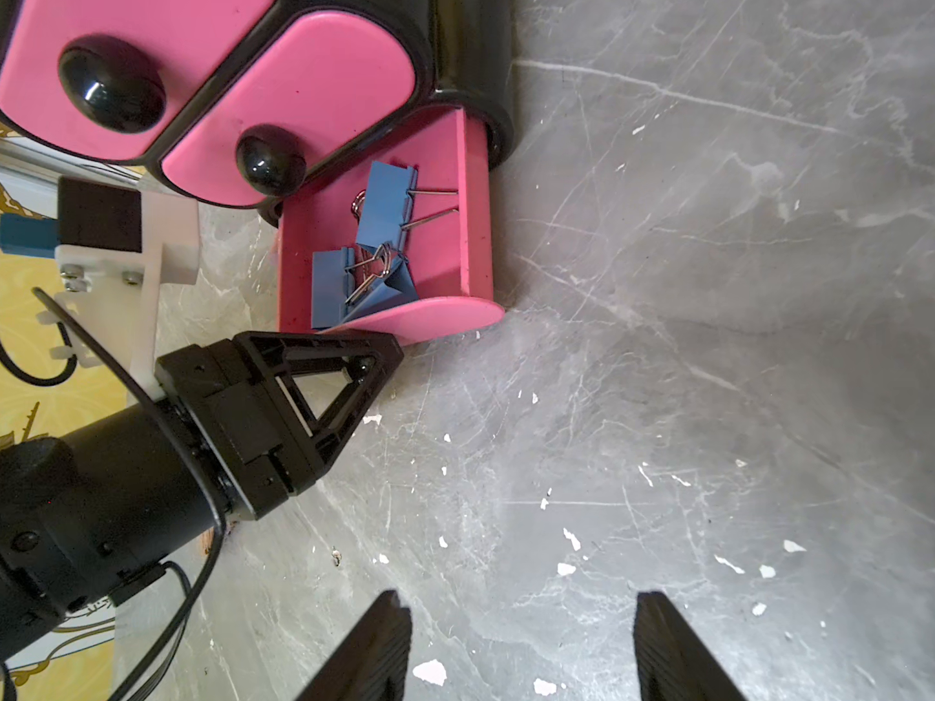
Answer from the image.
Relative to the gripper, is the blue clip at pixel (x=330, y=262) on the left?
Yep.

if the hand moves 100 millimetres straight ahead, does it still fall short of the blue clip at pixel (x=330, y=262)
Yep.

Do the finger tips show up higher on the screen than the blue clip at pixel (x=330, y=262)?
Nope.

